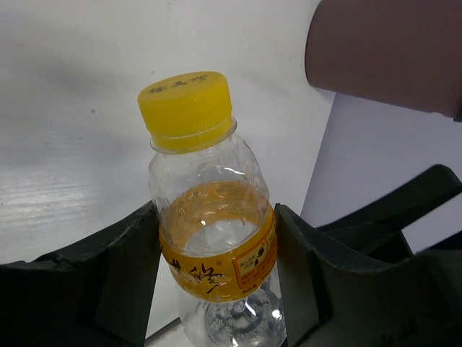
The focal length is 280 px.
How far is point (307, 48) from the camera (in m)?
0.474
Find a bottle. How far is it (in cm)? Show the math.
Pixel: (207, 186)
Edge pixels: (160, 224), (269, 203)
Size in pixels = √((269 − 160)² + (224 − 203)²) = 111 px
True size ≈ 4.7 cm
Distance from the camera = focal length × true size / size in pixels = 280 × 4.7 / 111 = 11.9 cm
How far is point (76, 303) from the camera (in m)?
0.064
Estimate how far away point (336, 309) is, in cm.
6.1
